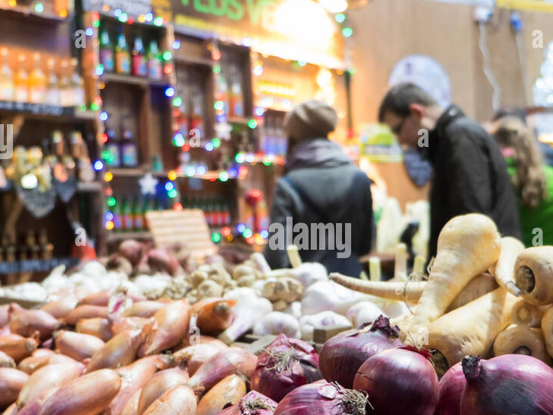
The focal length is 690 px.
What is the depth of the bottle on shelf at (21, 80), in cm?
465.2
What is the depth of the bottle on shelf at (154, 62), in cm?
544.1
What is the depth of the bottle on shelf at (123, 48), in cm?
525.0
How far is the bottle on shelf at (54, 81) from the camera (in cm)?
475.4
